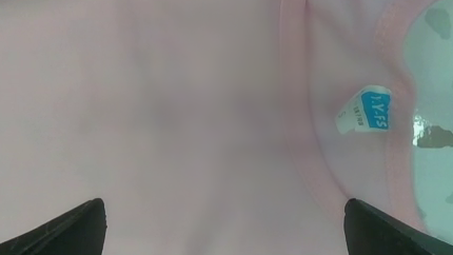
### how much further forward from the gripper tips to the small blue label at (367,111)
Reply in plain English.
About 0.066 m along the axis.

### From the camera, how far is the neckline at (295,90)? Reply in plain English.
0.204 m or so.

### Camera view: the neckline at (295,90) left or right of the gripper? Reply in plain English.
Right.

